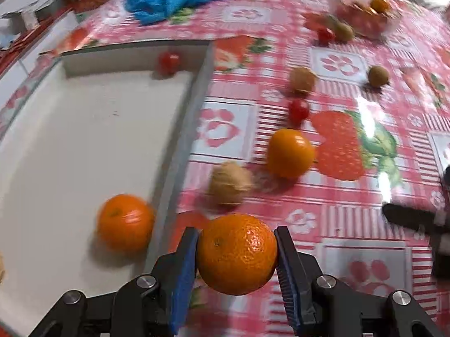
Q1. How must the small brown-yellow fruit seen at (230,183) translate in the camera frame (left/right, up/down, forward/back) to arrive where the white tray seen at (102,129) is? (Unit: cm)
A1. left 12.2, up 4.6 and forward 5.3

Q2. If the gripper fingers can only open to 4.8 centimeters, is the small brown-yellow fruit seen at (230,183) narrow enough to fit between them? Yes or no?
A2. Yes.

